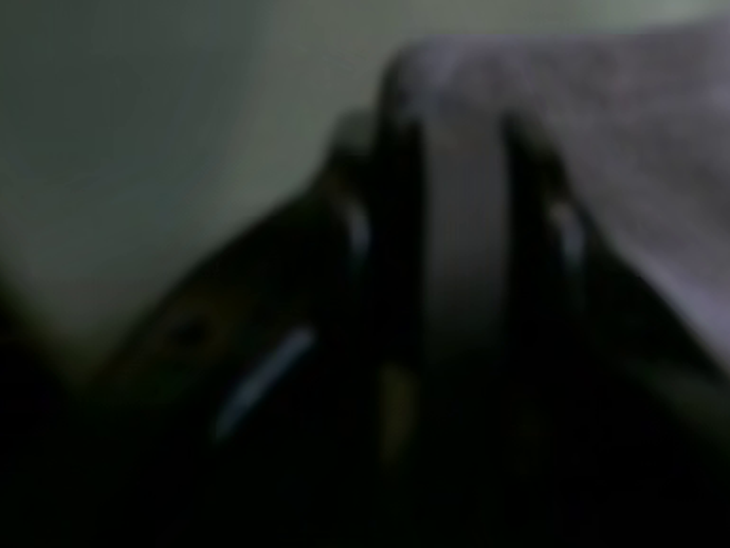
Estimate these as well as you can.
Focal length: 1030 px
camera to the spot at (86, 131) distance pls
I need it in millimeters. Depth: 191 mm.
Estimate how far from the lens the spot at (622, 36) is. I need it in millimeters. Looks like 186 mm.
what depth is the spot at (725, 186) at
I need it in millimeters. The camera is 183 mm from the spot at (725, 186).
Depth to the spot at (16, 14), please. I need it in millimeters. Maybe 194 mm.
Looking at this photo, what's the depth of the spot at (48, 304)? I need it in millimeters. Estimated at 185 mm.
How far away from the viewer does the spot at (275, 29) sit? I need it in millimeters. Close to 197 mm.
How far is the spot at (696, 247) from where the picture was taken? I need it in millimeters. I'd say 182 mm.
